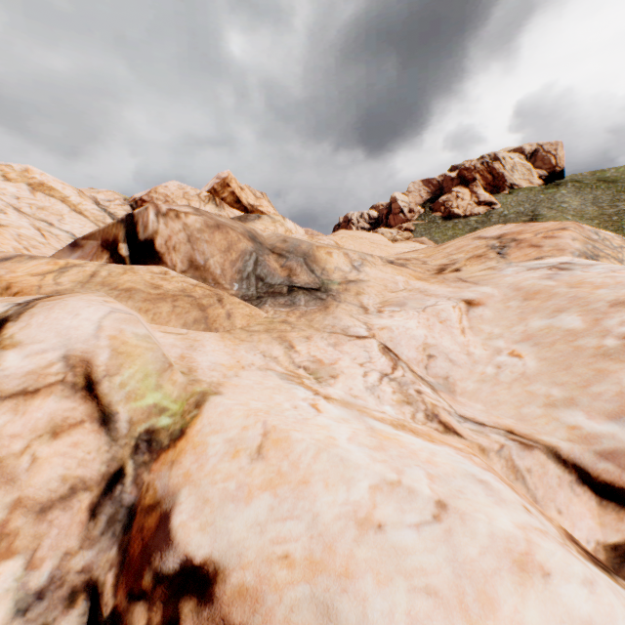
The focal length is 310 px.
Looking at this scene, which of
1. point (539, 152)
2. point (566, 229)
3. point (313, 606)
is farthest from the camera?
point (539, 152)

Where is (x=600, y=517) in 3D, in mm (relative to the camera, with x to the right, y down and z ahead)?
(4339, 3087, 4715)

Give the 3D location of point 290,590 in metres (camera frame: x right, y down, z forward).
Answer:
(-0.21, 2.62, 2.94)

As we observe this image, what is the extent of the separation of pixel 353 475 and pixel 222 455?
1.81 m

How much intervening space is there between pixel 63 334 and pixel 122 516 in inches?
115

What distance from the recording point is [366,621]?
2.62m

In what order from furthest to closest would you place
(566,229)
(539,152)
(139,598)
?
(539,152) → (566,229) → (139,598)

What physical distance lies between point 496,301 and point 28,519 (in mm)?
11081

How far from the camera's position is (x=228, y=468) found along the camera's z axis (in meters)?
4.07

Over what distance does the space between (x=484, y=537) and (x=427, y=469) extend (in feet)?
3.25

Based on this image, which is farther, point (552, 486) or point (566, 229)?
point (566, 229)

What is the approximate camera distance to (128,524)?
400 cm

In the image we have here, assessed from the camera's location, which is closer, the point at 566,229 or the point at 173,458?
the point at 173,458

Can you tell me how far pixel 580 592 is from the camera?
2.53 metres

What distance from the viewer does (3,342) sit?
4.68 metres

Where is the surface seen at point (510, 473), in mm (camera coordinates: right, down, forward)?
(3105, 2522, 4906)

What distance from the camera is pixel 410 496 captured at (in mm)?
3248

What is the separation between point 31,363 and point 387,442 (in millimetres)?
5244

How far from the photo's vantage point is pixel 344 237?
2781cm

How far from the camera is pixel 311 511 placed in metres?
3.41

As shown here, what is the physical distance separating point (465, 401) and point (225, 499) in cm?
544

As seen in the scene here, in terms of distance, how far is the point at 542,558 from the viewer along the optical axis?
8.64ft
